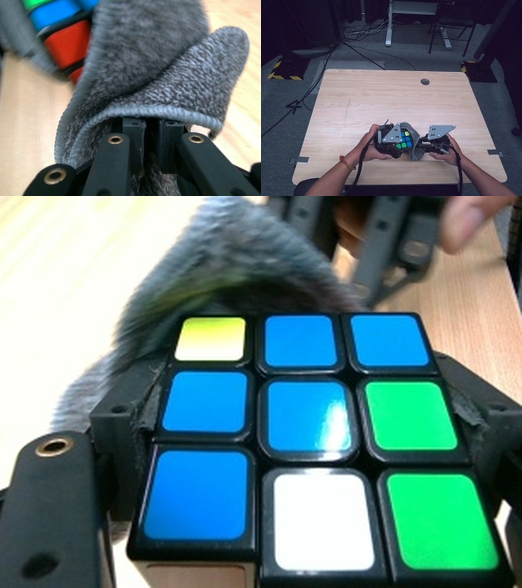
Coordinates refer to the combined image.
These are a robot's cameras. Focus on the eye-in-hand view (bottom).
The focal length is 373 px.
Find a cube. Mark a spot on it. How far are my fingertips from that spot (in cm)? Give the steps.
Where the fingertips would meet: at (300, 389), depth: about 11.2 cm
Cube: at (307, 434), depth: about 7.5 cm
Ahead = object depth - fingertip depth = 7.5 - 11.2 = -3.7 cm
Right of the fingertips: about -0.2 cm
Down from the fingertips: about 0.9 cm
Straight-line distance = sqrt(ahead^2 + right^2 + down^2) = sqrt((-3.7)^2 + (-0.2)^2 + 0.9^2) = 3.8 cm
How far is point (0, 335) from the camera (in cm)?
31.8
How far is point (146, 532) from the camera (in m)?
0.063
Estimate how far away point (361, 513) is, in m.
0.064
